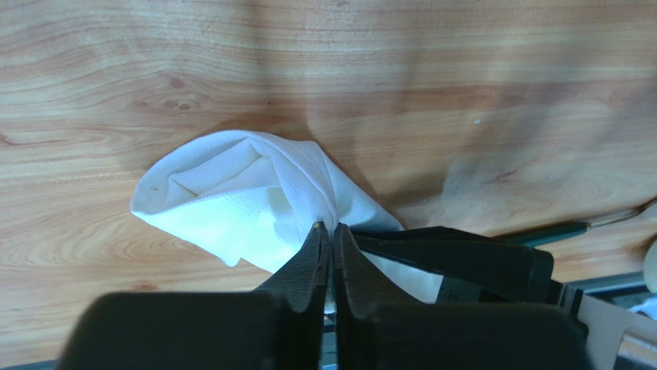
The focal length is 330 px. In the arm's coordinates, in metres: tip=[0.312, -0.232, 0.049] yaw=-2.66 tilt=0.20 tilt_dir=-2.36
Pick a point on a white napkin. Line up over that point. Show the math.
White napkin: pixel (240, 189)
Spot straight below the gripper: (316, 163)
Error right in the picture ≈ -0.037 m
Error up in the picture ≈ 0.011 m, ignoring height (the point only appears below the landing spot because of the viewpoint)
Picture right, in the arm's axes = (cos(yaw), sin(yaw)) = (cos(-2.66), sin(-2.66)) = (-0.886, -0.463)
Picture up, in the arm's axes = (-sin(yaw), cos(yaw)) = (0.463, -0.886)
Move = error right × picture right + error up × picture up = -0.037 × (-0.886, -0.463) + 0.011 × (0.463, -0.886) = (0.038, 0.007) m
Target = tip + move = (0.312, -0.232) + (0.038, 0.007) = (0.350, -0.225) m
Distance to move = √(0.038² + 0.007²) = 0.039 m
Already lined up (within 0.02 m)? 0.039 ≥ 0.02, so no
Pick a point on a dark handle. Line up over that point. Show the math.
Dark handle: pixel (544, 235)
Spot straight below the gripper: (316, 163)
Error right in the picture ≈ 0.186 m
Error up in the picture ≈ -0.103 m
Picture right, in the arm's axes = (cos(yaw), sin(yaw)) = (cos(-2.66), sin(-2.66)) = (-0.886, -0.463)
Picture up, in the arm's axes = (-sin(yaw), cos(yaw)) = (0.463, -0.886)
Move = error right × picture right + error up × picture up = 0.186 × (-0.886, -0.463) + (-0.103) × (0.463, -0.886) = (-0.212, 0.005) m
Target = tip + move = (0.312, -0.232) + (-0.212, 0.005) = (0.100, -0.227) m
Distance to move = √((-0.212)² + 0.005²) = 0.212 m
Already lined up (within 0.02 m)? 0.212 ≥ 0.02, so no
